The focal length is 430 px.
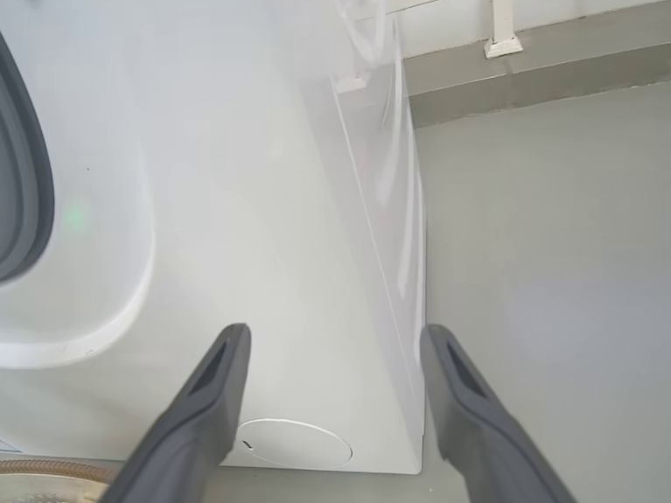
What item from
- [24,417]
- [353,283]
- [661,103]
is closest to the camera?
[353,283]

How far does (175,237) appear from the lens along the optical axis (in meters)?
0.210

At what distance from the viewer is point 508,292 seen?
530mm

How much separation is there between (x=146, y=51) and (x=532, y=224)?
0.569 meters

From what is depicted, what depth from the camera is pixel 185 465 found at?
65 mm

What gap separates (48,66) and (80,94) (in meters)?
0.017

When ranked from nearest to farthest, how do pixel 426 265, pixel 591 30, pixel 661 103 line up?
pixel 426 265 < pixel 661 103 < pixel 591 30

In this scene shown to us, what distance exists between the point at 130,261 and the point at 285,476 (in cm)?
29.7

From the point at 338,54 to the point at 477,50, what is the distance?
0.841 meters

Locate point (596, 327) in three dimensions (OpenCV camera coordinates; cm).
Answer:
(28.0, 8.2, 46.2)

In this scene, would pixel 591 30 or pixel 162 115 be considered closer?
pixel 162 115

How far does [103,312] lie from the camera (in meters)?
0.290

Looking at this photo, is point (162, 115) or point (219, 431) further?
point (162, 115)

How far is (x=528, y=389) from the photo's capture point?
430 millimetres

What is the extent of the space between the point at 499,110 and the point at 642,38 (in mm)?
270

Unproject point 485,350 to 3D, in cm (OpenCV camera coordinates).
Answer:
(16.7, 11.0, 47.7)

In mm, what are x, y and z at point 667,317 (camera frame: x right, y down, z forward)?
(347, 69, 446)

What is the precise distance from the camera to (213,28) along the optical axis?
14.4 centimetres

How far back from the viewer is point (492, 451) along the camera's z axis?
2.68 inches

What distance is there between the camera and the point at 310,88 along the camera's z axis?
0.164 m

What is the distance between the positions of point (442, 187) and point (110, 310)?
0.572 m

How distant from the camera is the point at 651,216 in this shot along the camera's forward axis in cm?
55.6
